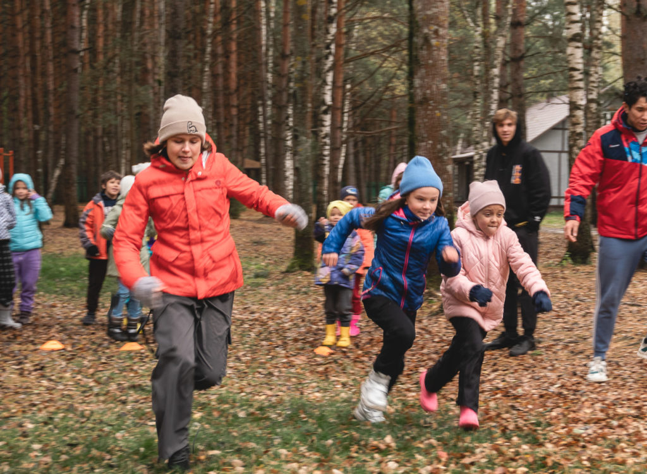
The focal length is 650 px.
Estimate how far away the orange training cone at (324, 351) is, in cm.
786.7
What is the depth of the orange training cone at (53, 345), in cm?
821.1
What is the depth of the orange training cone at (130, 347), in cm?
817.2
